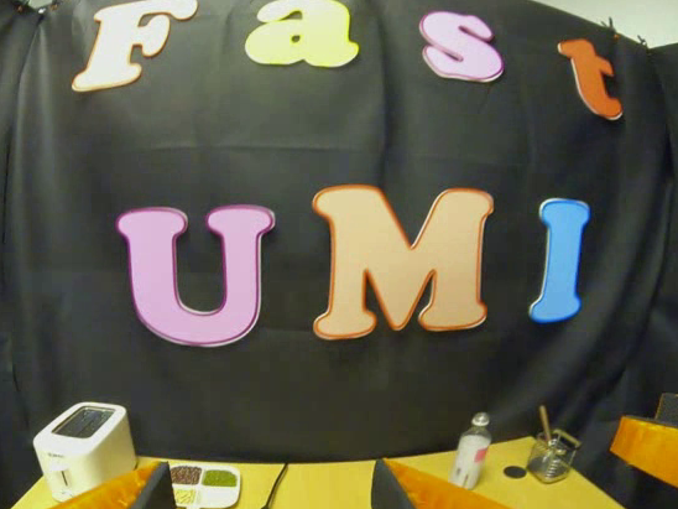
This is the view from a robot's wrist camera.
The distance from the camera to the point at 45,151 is 636 mm.
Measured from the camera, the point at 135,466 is 616 mm away.
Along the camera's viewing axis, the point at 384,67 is 707 mm out.
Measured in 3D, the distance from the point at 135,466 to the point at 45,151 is 783 mm.
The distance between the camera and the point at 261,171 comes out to 684 mm.
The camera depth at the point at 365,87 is 702 mm.
